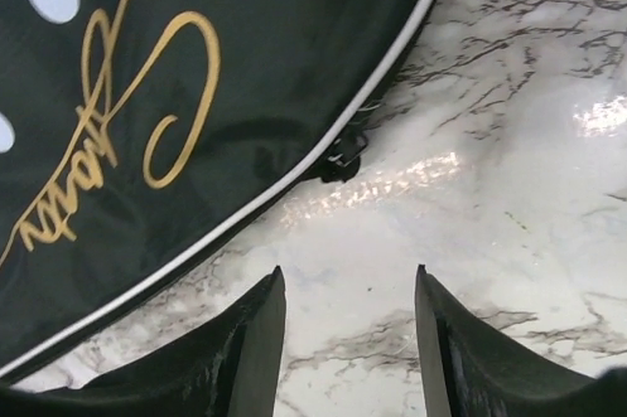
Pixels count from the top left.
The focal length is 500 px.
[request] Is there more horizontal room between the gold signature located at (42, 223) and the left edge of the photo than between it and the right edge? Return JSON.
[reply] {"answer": "no"}
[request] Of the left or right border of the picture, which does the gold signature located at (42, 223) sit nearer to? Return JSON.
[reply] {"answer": "left"}
